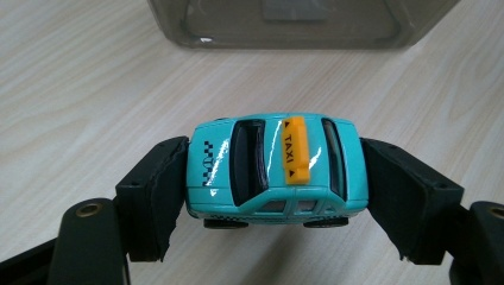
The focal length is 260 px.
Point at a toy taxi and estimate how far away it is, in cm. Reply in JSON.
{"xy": [276, 170], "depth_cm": 7.7}
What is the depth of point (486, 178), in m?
0.156
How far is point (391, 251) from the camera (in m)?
0.136
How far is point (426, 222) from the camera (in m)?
0.066
